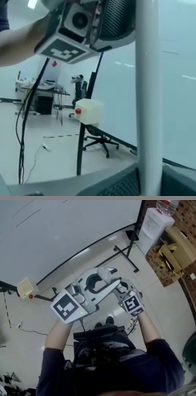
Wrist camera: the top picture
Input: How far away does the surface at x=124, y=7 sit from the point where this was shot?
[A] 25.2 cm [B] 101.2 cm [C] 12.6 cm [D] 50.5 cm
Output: C
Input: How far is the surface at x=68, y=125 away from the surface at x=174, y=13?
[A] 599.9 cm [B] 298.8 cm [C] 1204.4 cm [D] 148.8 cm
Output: B
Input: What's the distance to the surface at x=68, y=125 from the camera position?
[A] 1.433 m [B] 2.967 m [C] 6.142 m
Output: B
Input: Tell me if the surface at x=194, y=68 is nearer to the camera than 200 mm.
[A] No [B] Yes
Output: A
